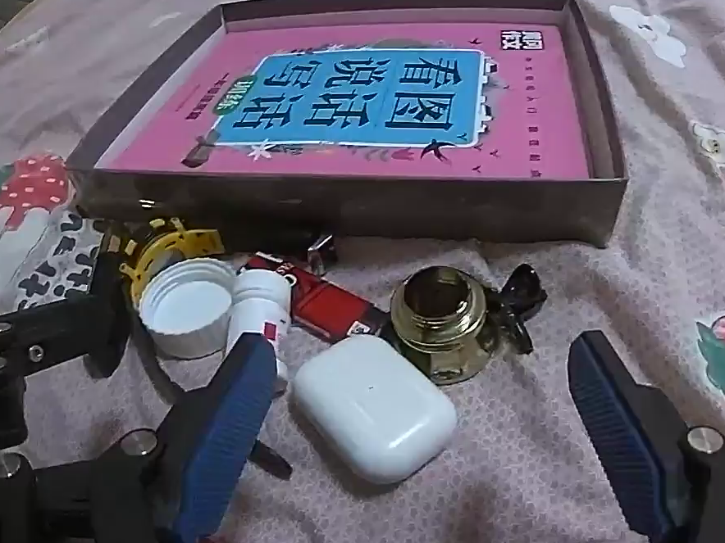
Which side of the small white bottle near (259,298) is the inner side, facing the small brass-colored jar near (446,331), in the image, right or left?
right

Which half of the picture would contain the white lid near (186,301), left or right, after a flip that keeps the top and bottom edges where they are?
right

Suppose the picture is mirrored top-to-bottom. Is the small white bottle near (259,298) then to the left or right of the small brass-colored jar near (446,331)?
left

